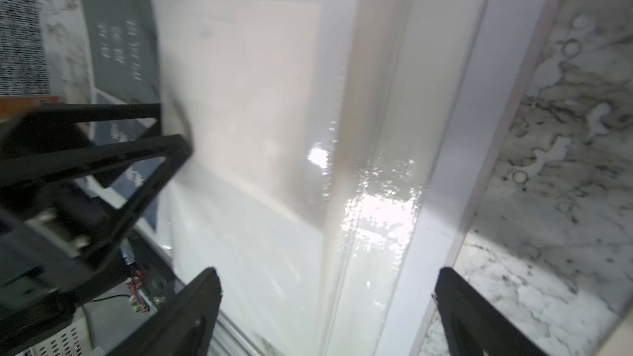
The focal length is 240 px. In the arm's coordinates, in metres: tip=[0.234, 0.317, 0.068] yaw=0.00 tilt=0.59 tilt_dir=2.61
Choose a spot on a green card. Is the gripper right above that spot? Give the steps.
Green card: pixel (118, 11)
Spot straight below the gripper: (370, 235)
Offset right in the picture ~ -0.245 m
Offset up in the picture ~ 0.140 m
Picture right, in the arm's axes = (cos(yaw), sin(yaw)) = (cos(0.00), sin(0.00)) = (1.000, 0.000)
Picture up, in the arm's axes = (-sin(yaw), cos(yaw)) = (0.000, 1.000)
Move = offset right * picture right + offset up * picture up = -0.245 * (1.000, 0.000) + 0.140 * (0.000, 1.000) = (-0.245, 0.140) m
New position = tip + move = (0.234, 0.317) + (-0.245, 0.140) = (-0.011, 0.457) m
Length of the move = sqrt((-0.245)**2 + 0.140**2) = 0.282 m
Lined up (within 0.02 m)? 0.282 >= 0.02, so no
